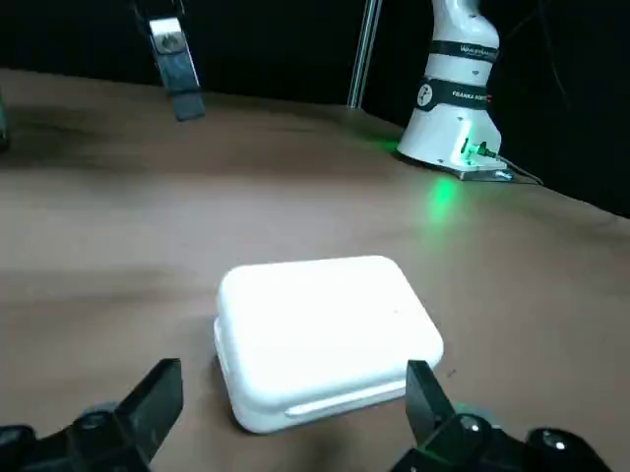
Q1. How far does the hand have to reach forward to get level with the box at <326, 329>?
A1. Something like 0.025 m.

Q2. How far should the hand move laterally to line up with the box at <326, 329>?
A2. Should be 0.012 m right.

